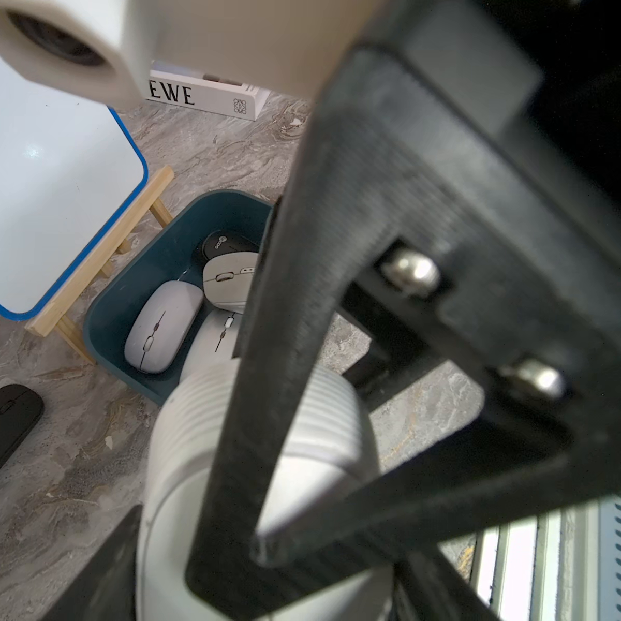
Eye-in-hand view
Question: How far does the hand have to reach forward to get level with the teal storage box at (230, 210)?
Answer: 37.3 centimeters

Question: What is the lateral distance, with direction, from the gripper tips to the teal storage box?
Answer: Left by 4.3 centimeters

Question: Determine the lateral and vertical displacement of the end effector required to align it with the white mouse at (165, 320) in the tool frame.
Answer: Left by 10.5 centimeters, down by 8.1 centimeters

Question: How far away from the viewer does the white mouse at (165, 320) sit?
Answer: 36.6 centimeters

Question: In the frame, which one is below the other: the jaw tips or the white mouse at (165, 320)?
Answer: The jaw tips

